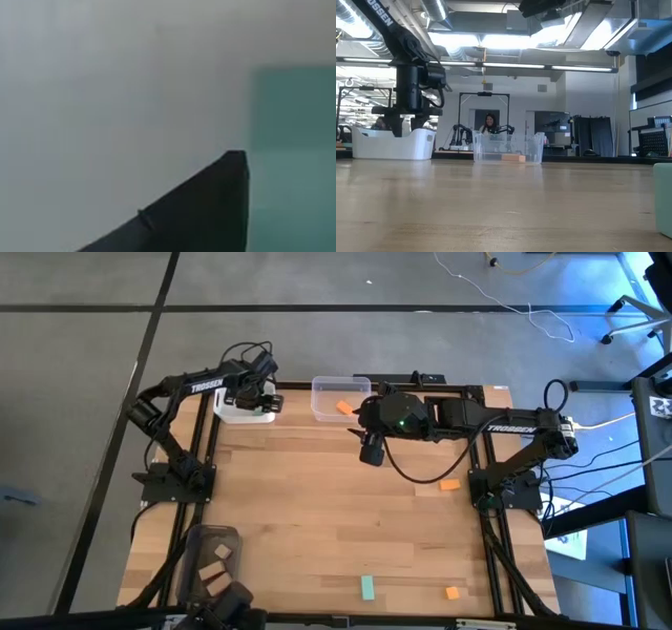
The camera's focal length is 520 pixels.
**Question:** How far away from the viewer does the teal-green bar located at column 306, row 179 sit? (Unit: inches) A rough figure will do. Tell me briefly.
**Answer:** Depth: 6 in.

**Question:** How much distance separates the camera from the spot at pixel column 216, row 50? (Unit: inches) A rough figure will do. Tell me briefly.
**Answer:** About 6 in.

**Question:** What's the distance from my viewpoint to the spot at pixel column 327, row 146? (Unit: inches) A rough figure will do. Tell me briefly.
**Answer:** Approximately 6 in.

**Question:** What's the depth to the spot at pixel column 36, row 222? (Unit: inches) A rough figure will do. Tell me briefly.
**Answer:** Estimated at 7 in.

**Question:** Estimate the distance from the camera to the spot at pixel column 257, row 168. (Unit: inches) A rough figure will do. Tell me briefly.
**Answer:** Maybe 6 in.

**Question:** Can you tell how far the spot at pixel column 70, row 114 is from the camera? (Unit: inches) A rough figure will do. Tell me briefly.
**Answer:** Roughly 6 in.

